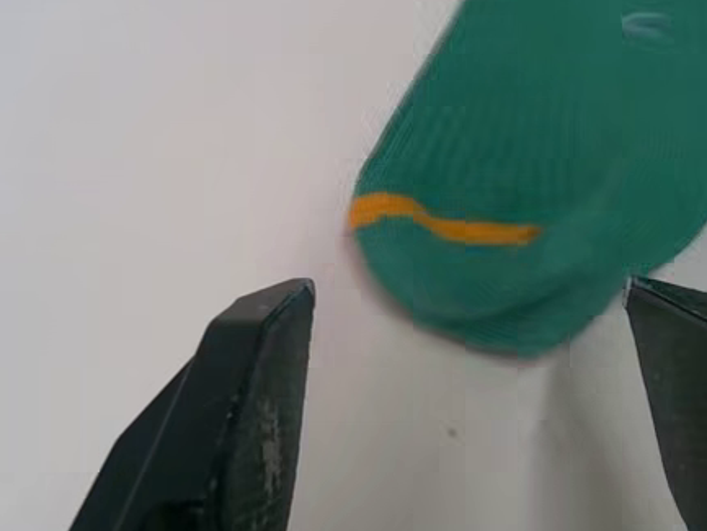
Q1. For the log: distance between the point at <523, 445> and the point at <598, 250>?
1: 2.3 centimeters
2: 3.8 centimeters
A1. 2: 3.8 centimeters

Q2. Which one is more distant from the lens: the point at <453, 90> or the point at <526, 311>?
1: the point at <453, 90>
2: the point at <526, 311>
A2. 1: the point at <453, 90>

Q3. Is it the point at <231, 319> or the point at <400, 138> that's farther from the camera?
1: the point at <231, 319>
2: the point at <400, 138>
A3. 2: the point at <400, 138>

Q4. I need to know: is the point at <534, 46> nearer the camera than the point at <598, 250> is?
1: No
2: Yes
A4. 1: No

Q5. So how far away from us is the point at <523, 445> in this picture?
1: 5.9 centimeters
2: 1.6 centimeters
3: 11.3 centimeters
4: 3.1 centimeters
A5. 3: 11.3 centimeters

